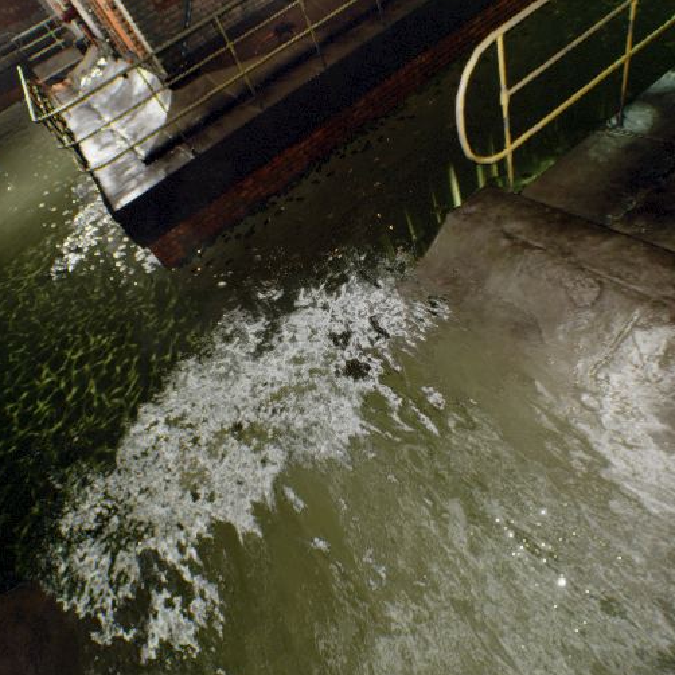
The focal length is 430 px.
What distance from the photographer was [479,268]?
2.90 metres

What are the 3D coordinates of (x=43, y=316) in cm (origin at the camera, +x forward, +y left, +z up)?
(1670, 1111, 82)

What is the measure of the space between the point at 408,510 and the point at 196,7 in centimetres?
863

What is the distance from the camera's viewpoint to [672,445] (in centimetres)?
199

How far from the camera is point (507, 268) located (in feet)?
9.03

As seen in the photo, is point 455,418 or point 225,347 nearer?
point 455,418

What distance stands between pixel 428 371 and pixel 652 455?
1.26m

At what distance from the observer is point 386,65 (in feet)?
23.4

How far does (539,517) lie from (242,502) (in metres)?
2.09

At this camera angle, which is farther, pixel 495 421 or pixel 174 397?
pixel 174 397

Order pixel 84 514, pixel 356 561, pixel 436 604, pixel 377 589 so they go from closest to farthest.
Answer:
pixel 436 604, pixel 377 589, pixel 356 561, pixel 84 514

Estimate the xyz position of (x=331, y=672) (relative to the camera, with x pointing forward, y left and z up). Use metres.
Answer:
(2.21, 0.03, -1.66)

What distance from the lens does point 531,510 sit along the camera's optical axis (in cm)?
216

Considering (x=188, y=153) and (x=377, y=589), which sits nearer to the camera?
(x=377, y=589)

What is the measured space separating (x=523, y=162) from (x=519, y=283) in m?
9.08

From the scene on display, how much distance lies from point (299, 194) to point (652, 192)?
19.2ft

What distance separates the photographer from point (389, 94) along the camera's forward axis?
752 cm

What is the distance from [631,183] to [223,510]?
8.36 meters

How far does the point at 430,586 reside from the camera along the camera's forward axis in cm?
225

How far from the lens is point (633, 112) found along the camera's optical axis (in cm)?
348

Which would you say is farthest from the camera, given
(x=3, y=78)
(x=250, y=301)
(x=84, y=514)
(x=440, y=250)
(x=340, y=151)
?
(x=3, y=78)

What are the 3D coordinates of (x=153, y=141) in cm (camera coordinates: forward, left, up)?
(709, 302, 324)

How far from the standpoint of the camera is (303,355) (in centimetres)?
943
